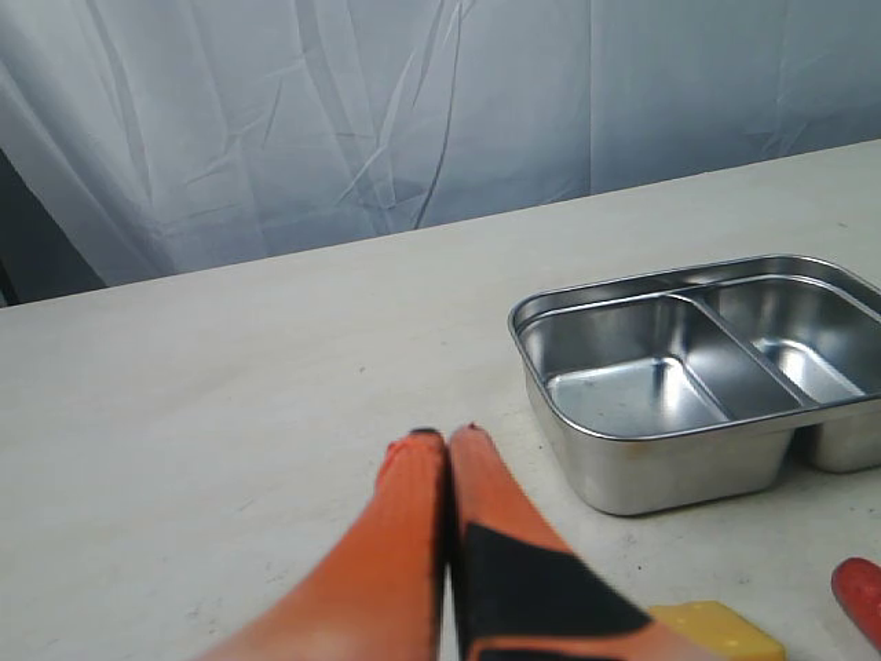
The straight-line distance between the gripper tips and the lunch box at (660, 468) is 23.2 cm.
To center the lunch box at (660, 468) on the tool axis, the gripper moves 10.3 cm to the right and 11.6 cm down.
